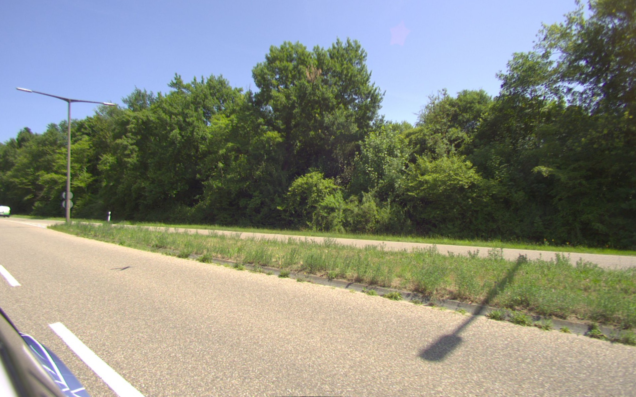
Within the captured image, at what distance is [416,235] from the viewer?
769 inches

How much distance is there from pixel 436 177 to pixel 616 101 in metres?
8.76

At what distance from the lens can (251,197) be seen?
99.1 feet

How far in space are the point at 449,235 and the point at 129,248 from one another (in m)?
15.4

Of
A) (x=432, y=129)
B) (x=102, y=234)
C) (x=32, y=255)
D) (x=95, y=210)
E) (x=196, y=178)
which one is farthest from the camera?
(x=95, y=210)

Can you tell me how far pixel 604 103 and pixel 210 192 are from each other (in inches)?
1101

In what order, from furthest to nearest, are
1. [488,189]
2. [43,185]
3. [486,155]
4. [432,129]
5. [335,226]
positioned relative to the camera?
[43,185]
[432,129]
[335,226]
[486,155]
[488,189]

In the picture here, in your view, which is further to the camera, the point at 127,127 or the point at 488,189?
the point at 127,127

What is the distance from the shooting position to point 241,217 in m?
29.6

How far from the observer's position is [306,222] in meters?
24.3

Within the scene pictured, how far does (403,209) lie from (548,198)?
7.81 meters

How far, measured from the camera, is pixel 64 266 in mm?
8220

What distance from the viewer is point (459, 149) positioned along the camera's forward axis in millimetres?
22370

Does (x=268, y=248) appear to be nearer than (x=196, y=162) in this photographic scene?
Yes

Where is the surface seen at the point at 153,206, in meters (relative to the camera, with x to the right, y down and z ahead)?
(-18.46, 0.99, 38.20)

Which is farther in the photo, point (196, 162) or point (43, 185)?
point (43, 185)

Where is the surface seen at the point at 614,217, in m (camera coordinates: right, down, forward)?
(13.49, 0.89, 14.77)

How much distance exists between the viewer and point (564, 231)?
15.6 meters

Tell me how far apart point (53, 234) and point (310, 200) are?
16.2 meters

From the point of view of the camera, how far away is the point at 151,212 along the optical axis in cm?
3724

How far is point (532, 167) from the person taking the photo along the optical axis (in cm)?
1745

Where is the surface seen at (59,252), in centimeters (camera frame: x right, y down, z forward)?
(-842, 178, 1099)

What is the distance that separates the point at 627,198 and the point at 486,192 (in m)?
5.65
